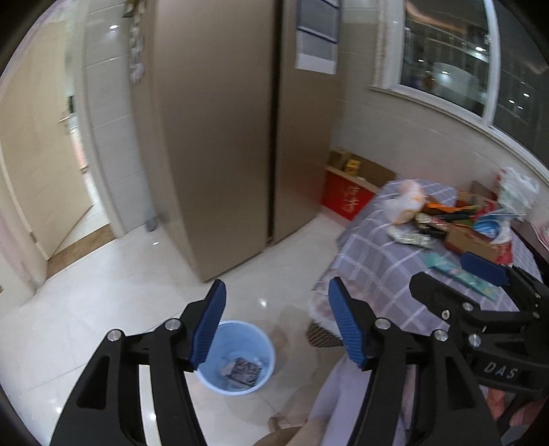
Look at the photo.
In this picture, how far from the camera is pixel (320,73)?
It's 75.8 cm away.
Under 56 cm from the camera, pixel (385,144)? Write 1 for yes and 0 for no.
0
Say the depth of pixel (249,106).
Depth: 65.1 cm.
